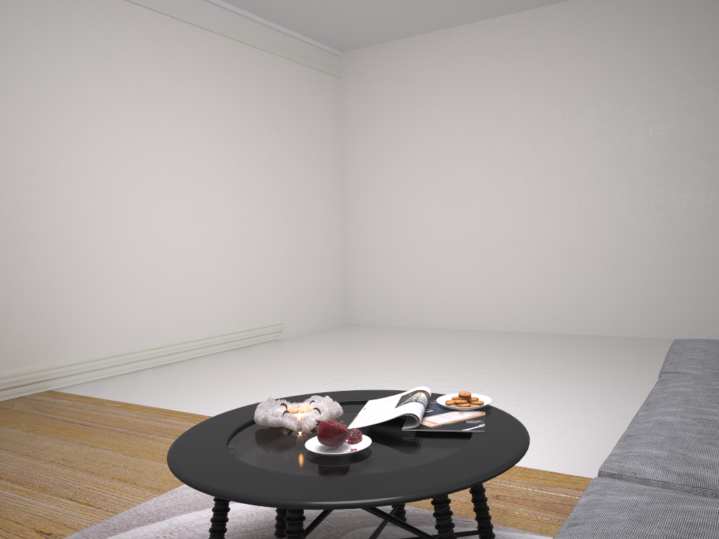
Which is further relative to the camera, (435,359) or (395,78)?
(395,78)

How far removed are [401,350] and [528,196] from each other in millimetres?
2083

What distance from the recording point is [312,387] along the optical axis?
4.21m

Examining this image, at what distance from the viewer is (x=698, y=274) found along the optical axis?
5504 mm

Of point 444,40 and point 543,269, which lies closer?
point 543,269

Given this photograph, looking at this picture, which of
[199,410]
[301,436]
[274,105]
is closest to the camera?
[301,436]

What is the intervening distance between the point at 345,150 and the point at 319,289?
5.58 feet

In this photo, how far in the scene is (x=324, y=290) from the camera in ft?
23.1

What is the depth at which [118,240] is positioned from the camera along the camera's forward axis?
4797 mm

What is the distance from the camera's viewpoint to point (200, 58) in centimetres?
551

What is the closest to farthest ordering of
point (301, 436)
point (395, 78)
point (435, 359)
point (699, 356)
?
point (301, 436)
point (699, 356)
point (435, 359)
point (395, 78)

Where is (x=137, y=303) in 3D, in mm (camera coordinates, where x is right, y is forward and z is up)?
(-1958, 4944, -265)

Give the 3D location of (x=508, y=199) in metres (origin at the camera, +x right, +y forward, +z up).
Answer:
(1.27, 6.37, 0.72)

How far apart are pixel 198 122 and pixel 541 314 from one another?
3741 mm

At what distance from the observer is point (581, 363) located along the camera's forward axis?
184 inches

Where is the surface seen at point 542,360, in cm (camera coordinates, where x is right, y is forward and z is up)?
(123, 486, -70)

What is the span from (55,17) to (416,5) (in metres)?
3.15

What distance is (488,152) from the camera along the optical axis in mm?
6454

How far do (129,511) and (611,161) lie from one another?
5.08 m

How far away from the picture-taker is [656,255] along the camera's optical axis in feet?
18.6

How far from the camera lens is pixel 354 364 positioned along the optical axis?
494 centimetres

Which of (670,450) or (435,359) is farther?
(435,359)

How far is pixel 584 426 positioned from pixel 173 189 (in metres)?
3.79
